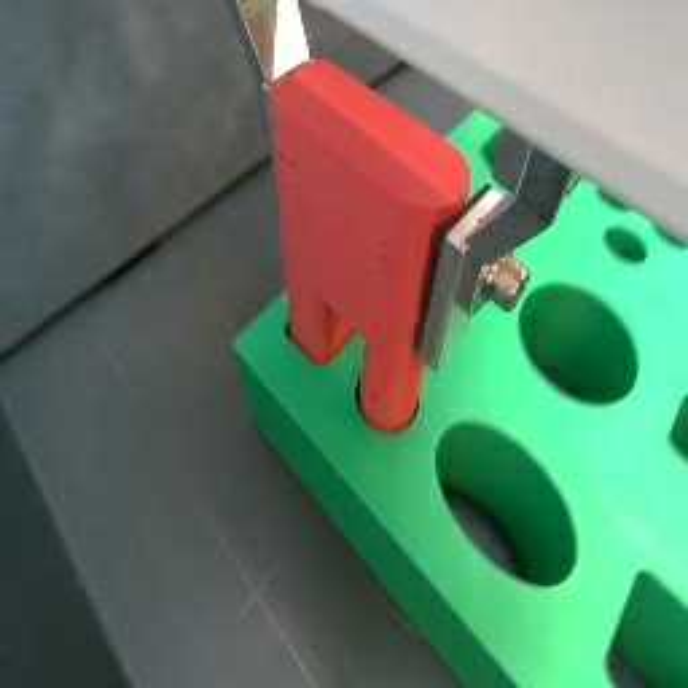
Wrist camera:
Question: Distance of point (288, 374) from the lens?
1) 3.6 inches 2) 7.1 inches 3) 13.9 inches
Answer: 2

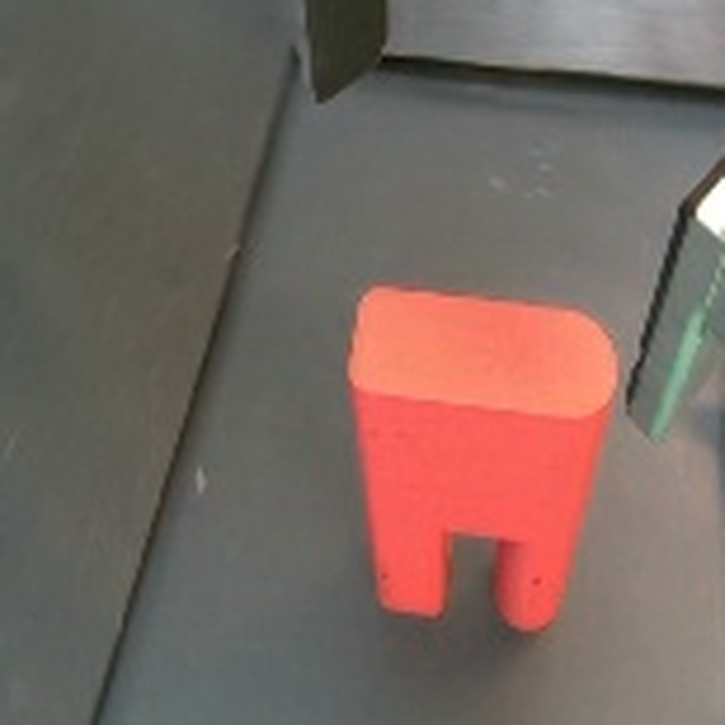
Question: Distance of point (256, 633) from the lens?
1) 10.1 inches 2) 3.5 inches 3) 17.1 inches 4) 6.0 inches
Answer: 1

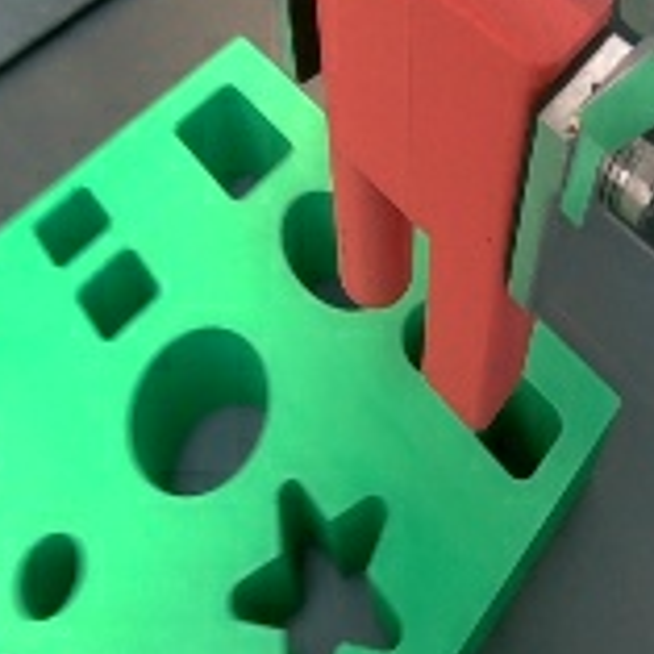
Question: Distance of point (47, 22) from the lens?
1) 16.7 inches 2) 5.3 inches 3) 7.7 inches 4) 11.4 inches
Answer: 1

